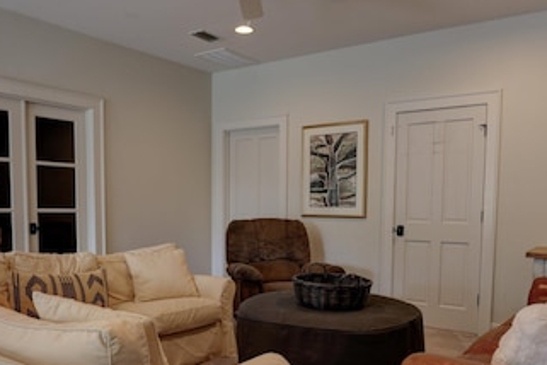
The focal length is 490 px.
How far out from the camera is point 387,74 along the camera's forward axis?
4.75 m

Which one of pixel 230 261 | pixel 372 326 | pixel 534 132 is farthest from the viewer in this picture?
pixel 230 261

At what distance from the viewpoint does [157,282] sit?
3.38 m

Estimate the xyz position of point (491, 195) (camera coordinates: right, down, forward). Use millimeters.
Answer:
(1838, 127, 4156)

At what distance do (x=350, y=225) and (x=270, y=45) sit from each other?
1902 mm

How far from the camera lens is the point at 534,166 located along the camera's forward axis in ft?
13.2

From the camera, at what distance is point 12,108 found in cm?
418

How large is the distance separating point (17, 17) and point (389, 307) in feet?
12.0

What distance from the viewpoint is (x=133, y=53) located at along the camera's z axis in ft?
16.5

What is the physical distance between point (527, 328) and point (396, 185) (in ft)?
10.9

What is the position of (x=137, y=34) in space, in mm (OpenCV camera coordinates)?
(-1218, -1283, 4626)

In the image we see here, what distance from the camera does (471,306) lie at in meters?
4.21

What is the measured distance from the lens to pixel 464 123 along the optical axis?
4354 millimetres

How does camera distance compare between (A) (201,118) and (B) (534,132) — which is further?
(A) (201,118)

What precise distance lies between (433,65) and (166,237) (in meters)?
3.13

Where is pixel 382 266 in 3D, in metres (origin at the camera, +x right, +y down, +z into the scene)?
(1.06, 0.83, 4.68)

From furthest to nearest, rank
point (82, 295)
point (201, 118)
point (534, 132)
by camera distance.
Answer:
1. point (201, 118)
2. point (534, 132)
3. point (82, 295)

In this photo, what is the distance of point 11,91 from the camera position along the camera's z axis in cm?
406

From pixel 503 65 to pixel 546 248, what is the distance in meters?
1.53

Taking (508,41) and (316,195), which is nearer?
(508,41)

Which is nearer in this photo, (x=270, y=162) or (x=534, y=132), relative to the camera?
(x=534, y=132)

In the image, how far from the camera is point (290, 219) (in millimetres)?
5237

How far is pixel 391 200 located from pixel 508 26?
5.57 ft
